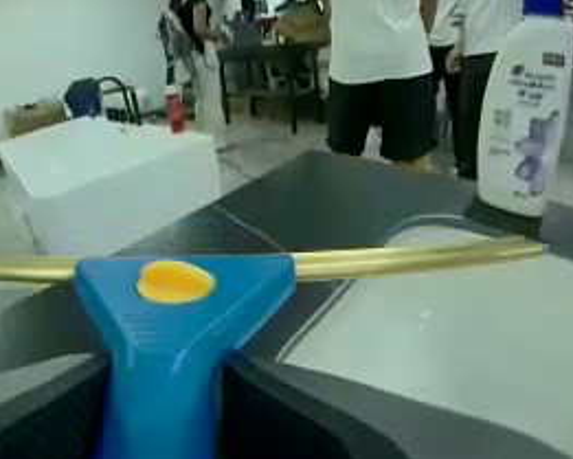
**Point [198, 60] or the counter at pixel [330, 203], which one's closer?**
counter at pixel [330, 203]

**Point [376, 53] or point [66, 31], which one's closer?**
point [376, 53]

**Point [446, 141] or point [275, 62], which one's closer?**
point [446, 141]

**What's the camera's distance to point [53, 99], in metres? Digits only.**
3.42

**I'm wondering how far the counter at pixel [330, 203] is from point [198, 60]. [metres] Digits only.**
2.49

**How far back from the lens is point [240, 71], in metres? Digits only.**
3.69

